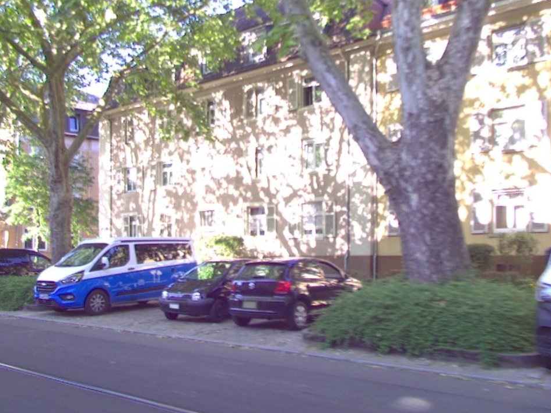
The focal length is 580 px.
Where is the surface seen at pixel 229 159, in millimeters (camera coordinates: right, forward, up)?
(-2361, 29793, 2290)

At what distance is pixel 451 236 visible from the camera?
401 inches

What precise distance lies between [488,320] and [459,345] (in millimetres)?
528

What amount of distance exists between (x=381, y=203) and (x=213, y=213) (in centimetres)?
974

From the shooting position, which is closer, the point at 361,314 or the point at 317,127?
the point at 361,314

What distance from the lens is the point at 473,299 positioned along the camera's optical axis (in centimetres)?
897

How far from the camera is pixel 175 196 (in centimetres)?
3220

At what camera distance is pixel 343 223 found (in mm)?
25452

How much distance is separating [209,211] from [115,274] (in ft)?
49.9

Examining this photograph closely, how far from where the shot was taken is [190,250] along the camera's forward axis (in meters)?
17.7

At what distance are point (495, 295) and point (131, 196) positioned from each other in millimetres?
28366

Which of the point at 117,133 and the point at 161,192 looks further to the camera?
the point at 117,133

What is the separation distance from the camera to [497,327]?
831 centimetres

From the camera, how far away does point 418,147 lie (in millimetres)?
10361

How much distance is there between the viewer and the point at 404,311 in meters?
9.18

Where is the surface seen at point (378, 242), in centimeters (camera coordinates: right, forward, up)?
(428, 2459, -145)

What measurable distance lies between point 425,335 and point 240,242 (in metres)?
17.6

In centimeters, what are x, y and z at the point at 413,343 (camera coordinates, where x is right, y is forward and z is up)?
(208, 879, -202)

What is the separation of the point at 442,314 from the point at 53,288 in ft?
32.8

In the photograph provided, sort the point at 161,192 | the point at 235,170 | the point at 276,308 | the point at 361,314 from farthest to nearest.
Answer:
the point at 161,192
the point at 235,170
the point at 276,308
the point at 361,314

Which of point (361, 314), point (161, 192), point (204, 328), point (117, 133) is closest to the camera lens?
point (361, 314)

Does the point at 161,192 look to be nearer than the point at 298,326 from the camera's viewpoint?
No

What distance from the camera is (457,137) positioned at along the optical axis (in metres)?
10.6
